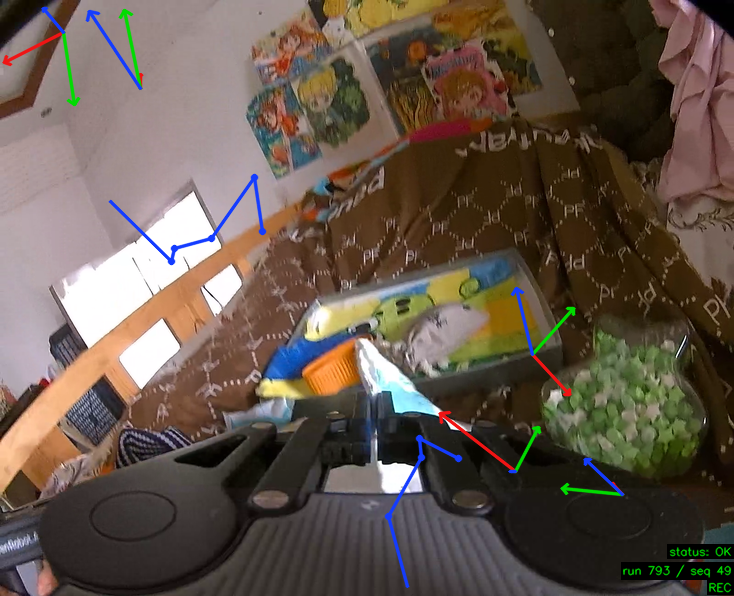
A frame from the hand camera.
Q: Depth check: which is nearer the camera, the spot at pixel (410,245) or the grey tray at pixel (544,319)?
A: grey tray at pixel (544,319)
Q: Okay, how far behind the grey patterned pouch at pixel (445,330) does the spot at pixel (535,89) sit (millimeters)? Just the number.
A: 426
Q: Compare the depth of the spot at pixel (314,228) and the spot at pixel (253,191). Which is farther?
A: spot at pixel (253,191)
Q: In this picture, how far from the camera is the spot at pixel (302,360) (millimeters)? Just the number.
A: 499
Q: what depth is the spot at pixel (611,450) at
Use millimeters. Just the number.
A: 174
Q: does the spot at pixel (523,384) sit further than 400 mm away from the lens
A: Nope.
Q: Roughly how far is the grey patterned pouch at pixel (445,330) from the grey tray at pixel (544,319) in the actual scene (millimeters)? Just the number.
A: 118
